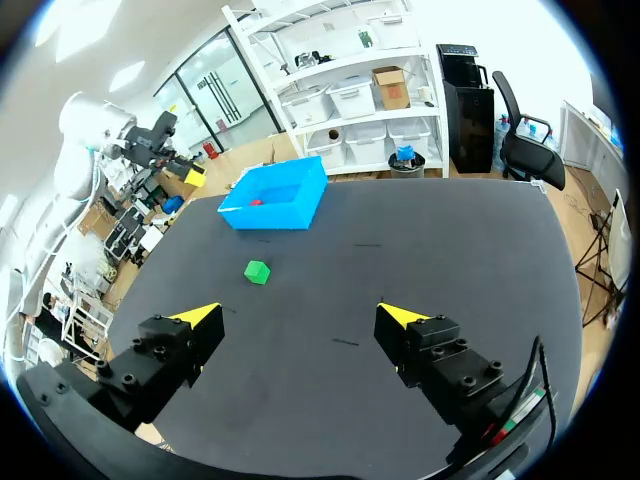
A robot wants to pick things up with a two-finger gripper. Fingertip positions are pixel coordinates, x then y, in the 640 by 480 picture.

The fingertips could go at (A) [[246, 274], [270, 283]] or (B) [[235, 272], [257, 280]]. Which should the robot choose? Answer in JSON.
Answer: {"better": "A", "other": "finger_hits_object"}

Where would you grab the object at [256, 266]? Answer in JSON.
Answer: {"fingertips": [[245, 283], [275, 268]]}

